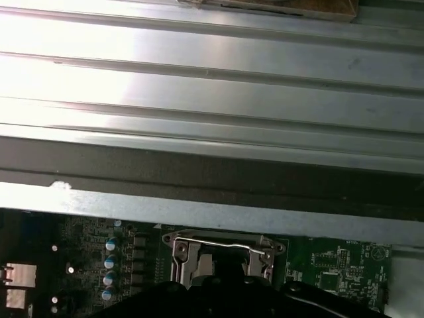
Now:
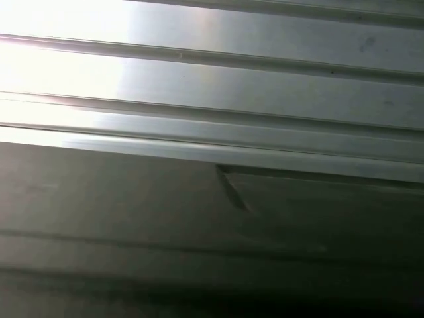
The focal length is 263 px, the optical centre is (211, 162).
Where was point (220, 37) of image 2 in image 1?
[237, 59]
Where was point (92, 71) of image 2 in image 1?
[134, 86]
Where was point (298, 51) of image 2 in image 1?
[299, 69]
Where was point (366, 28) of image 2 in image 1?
[353, 51]
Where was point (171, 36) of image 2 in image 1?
[198, 58]
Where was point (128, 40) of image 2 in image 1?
[163, 61]
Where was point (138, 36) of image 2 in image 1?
[171, 58]
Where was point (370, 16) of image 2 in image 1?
[356, 42]
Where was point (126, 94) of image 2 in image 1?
[162, 104]
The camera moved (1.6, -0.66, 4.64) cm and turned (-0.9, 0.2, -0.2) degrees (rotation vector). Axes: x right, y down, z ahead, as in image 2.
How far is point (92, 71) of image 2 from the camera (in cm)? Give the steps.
Same point in image 1: (134, 86)
Lens distortion: small
With the camera's turn undone = (134, 86) rotated by (0.9, -0.2, 0.2) degrees = (133, 81)
Disparity in x = 133 - 92 = 41 px
Pixels from centre = 133 - 211 = -78 px
Depth = (focal length × move right - pixels from centre × move ahead) / disparity = (263 × 1.6 - (-78) × 4.64) / 41 = (420.8 - (-361.92)) / 41 = 782.72 / 41 = 19.1 cm
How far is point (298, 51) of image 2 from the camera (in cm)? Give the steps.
Same point in image 1: (299, 69)
Lens distortion: small
With the camera's turn undone = (299, 69) rotated by (0.9, -0.2, 0.2) degrees = (299, 65)
Disparity in y = 65 - 51 = 14 px
Pixels from centre = 65 - 162 = -97 px
Depth = (focal length × move down - pixels from centre × move ahead) / disparity = (263 × (-0.66) - (-97) × 4.64) / 14 = (-173.58 - (-450.08)) / 14 = 276.5 / 14 = 19.8 cm
